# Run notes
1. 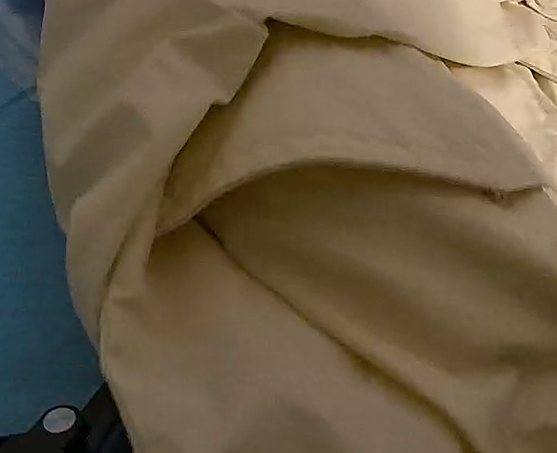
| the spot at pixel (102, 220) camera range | 89 millimetres |
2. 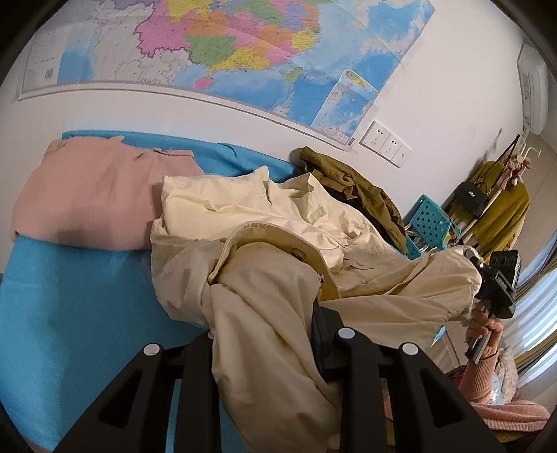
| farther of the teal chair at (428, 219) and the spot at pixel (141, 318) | the teal chair at (428, 219) |
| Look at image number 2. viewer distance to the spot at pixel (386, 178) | 685 millimetres |
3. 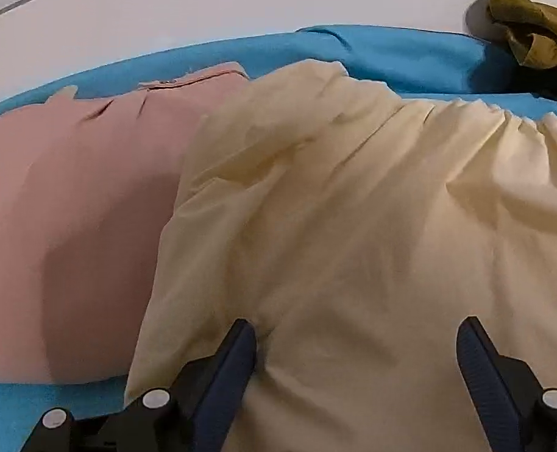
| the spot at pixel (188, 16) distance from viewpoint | 293 millimetres |
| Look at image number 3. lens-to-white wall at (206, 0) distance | 286 millimetres |
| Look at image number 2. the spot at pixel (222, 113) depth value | 377 millimetres |
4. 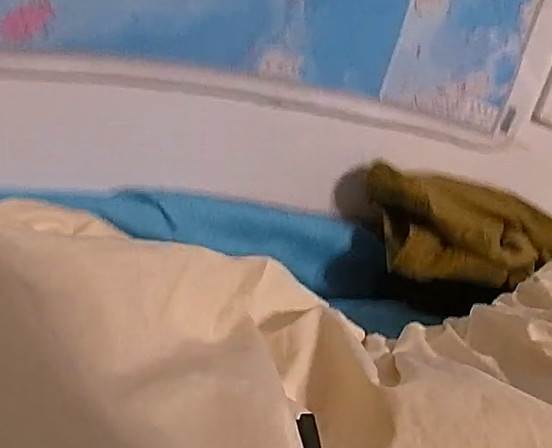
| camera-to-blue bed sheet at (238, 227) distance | 416 millimetres |
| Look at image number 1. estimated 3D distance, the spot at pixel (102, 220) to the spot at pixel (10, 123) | 54 millimetres |
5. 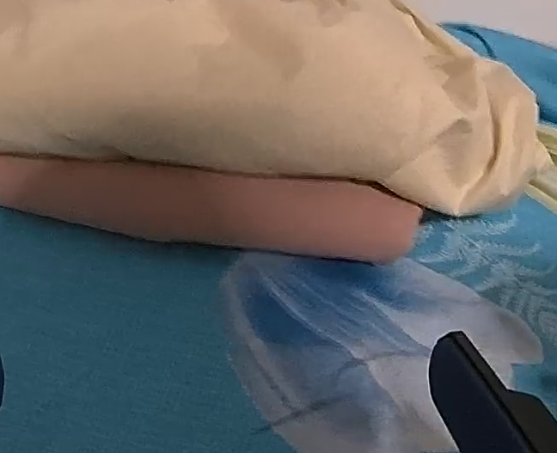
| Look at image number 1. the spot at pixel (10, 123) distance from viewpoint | 115 millimetres |
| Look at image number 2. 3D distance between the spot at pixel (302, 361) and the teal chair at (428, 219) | 1056 millimetres |
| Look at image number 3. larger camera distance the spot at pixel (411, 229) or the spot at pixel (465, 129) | the spot at pixel (465, 129) |
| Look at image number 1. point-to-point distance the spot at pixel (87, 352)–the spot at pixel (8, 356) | 18 millimetres |
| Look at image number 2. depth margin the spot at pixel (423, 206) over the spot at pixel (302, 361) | 785 millimetres |
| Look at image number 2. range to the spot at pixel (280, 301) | 93 millimetres |
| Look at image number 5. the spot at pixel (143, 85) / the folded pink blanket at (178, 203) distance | 53 millimetres |
